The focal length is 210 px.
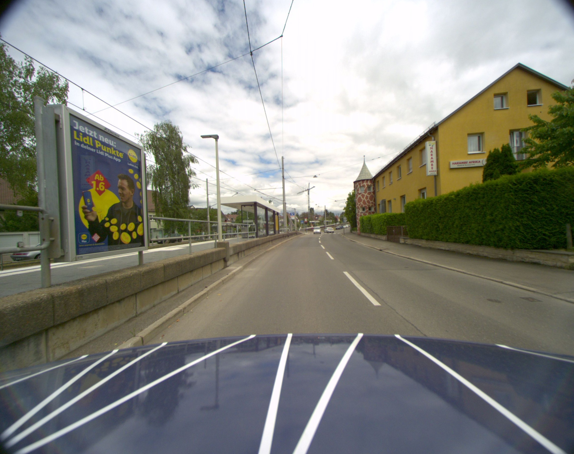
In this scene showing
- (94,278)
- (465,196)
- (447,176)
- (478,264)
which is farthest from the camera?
(447,176)

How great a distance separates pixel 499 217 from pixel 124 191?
11.0 meters

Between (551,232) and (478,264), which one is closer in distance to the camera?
(551,232)

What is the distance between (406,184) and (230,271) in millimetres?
19825

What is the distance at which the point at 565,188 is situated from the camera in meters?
5.98

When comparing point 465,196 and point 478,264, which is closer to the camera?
point 478,264

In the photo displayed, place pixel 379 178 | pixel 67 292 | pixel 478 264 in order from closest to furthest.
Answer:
pixel 67 292
pixel 478 264
pixel 379 178

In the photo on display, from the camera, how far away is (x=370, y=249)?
1518 cm

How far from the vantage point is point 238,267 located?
8364 millimetres

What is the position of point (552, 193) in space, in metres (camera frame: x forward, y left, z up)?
(6.19, -8.02, 1.01)

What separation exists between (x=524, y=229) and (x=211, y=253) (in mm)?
10313

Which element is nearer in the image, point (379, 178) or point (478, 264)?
point (478, 264)

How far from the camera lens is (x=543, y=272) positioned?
6131 millimetres

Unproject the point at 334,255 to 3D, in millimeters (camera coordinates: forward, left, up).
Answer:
(12255, -2806, -1687)

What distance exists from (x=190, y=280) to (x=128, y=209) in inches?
89.7

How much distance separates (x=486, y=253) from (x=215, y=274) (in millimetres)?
10451

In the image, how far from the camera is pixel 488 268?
23.1 feet

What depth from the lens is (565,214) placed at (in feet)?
19.8

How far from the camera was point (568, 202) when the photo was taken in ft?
19.6

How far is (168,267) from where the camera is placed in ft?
14.9

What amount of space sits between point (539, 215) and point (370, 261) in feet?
18.3

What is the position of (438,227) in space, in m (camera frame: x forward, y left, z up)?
(11.07, -8.13, -0.03)

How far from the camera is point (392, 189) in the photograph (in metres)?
24.1
